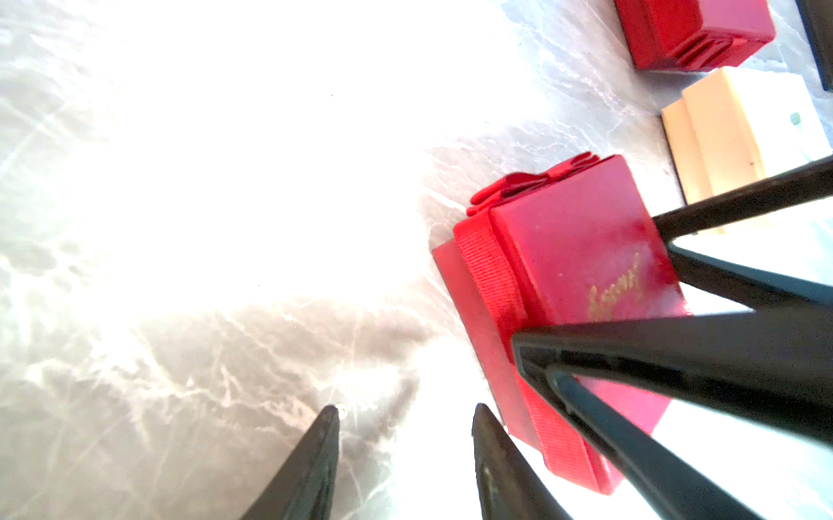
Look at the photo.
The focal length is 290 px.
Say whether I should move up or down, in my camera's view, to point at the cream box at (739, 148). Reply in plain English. Up, in the camera frame.
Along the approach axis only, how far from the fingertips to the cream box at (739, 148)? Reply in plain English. 0.105 metres in the pointing direction.
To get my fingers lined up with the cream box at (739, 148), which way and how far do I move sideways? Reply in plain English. About 0.182 metres right.
